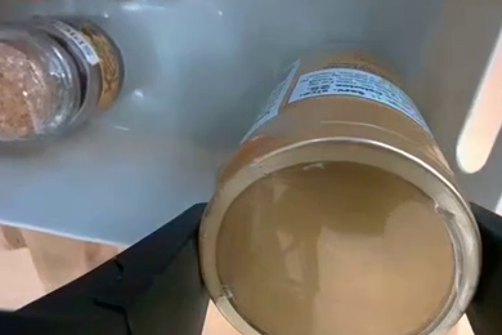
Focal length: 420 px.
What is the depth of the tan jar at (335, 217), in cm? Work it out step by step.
Real size ≈ 5.6 cm
Opposite edges: (237, 151), (466, 305)
Size in pixels = √((466 − 237)² + (305 − 151)²) = 276 px
Distance from the camera = focal length × real size / size in pixels = 420 × 5.6 / 276 = 8.5 cm
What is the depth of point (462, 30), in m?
0.185
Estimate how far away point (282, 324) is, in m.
0.092
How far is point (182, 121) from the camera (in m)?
0.187
